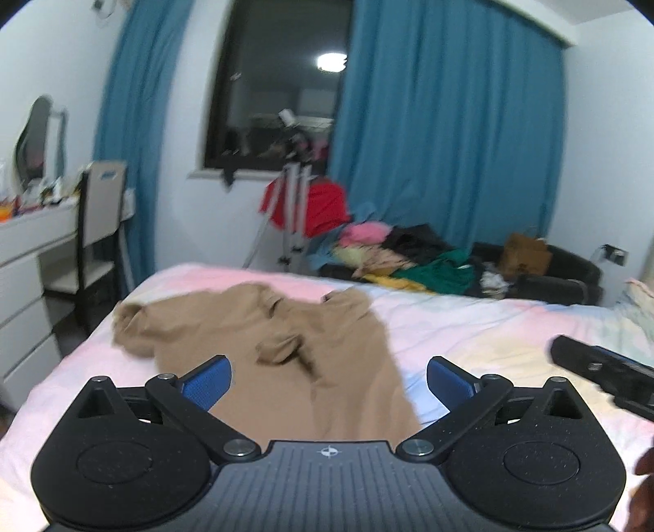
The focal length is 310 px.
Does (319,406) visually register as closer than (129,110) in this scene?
Yes

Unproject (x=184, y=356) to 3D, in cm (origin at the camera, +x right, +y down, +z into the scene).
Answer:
(-20.6, 9.6, 38.5)

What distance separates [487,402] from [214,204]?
179.2cm

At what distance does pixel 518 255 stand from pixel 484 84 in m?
1.044

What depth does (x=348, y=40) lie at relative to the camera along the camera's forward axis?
135.4 centimetres

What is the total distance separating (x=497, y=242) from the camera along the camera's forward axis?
5.629ft

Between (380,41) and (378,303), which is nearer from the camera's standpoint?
(378,303)

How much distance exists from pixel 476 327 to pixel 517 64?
1893mm

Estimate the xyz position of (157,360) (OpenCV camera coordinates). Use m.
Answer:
(-0.235, 0.098, 0.356)

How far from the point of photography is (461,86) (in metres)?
1.369

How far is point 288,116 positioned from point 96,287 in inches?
44.87

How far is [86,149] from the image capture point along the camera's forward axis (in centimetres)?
127.1

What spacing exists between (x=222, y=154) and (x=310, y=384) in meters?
1.669

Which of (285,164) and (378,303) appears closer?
(378,303)

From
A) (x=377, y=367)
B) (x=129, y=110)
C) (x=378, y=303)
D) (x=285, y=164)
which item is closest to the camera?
(x=377, y=367)

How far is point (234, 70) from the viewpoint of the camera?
146.1cm

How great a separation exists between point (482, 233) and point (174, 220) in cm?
186.9

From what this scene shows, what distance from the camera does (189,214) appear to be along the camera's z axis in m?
1.643

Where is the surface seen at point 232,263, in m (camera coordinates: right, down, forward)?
(-0.588, -0.144, 1.745)

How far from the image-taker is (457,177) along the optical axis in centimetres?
155.0

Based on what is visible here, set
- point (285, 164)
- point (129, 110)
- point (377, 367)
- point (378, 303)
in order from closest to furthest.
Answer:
1. point (377, 367)
2. point (378, 303)
3. point (285, 164)
4. point (129, 110)

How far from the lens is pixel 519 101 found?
4.541ft

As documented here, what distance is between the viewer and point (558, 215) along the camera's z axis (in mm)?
1605
